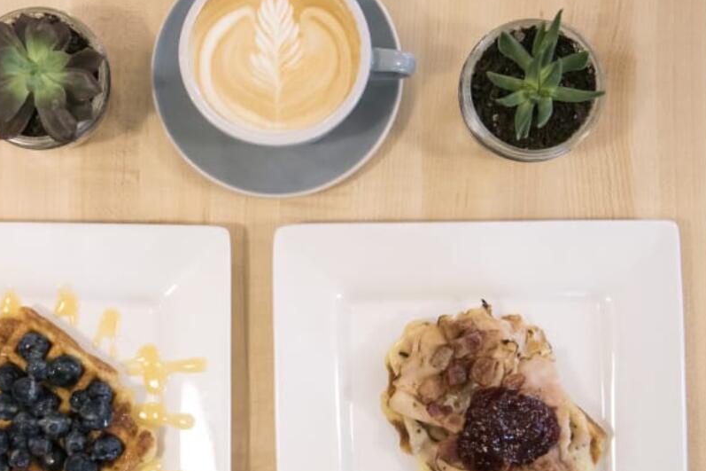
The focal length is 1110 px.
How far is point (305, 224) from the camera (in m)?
0.694
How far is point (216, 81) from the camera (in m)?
0.652
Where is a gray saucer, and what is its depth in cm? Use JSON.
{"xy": [262, 158], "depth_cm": 69.3}
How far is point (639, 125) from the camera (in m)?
0.715
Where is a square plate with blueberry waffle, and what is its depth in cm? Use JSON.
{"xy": [28, 427], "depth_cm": 68.4}
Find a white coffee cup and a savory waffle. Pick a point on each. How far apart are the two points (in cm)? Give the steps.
White coffee cup: pixel (362, 73), depth ~ 63.8 cm
Savory waffle: pixel (490, 412), depth ~ 65.5 cm
Difference in the image plane ~ 21.1 cm
Depth difference = 65.5 - 63.8 = 1.7 cm
Distance = sqrt(difference in the image plane**2 + depth difference**2) = sqrt(21.1**2 + 1.7**2) = 21.2 cm
